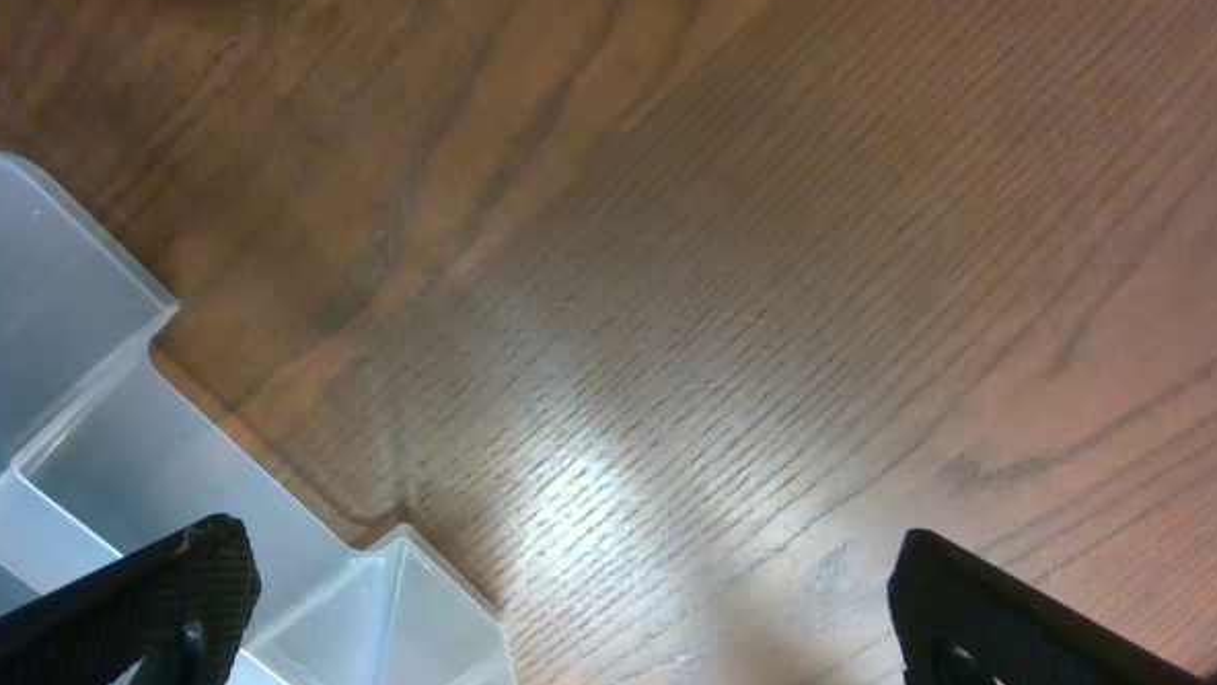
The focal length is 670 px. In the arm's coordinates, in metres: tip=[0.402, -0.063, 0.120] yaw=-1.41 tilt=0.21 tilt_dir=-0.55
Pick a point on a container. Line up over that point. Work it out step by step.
Container: pixel (72, 461)
Where the gripper would land: (511, 336)
Offset right in the image ≈ -0.141 m
Offset up in the image ≈ -0.038 m
Image right, in the arm's axes = (cos(yaw), sin(yaw)) = (cos(-1.41), sin(-1.41)) = (0.160, -0.987)
Image up, in the arm's axes = (-sin(yaw), cos(yaw)) = (0.987, 0.160)
Move = offset right × image right + offset up × image up = -0.141 × (0.160, -0.987) + (-0.038) × (0.987, 0.160) = (-0.060, 0.133) m
Target = tip + move = (0.402, -0.063) + (-0.060, 0.133) = (0.342, 0.070) m
Distance to move = √((-0.060)² + 0.133²) = 0.146 m
Lined up before moving (within 0.02 m)? 0.146 ≥ 0.02, so no
